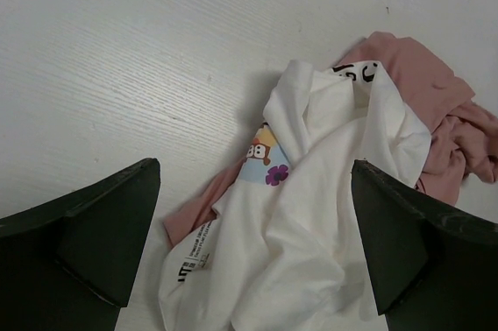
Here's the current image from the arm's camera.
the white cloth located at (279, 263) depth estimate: 10.5 in
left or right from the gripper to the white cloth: right
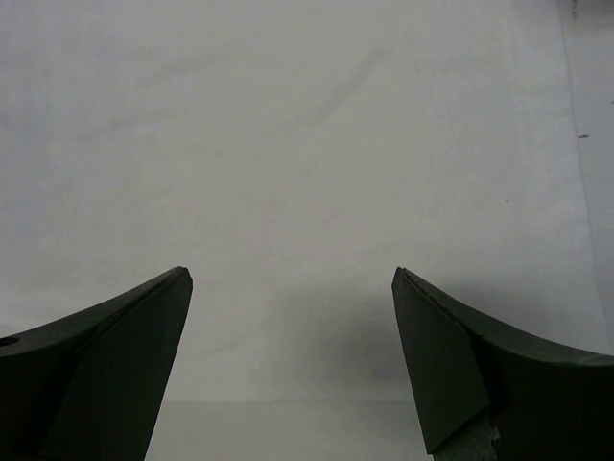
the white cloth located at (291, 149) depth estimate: 9.8 in
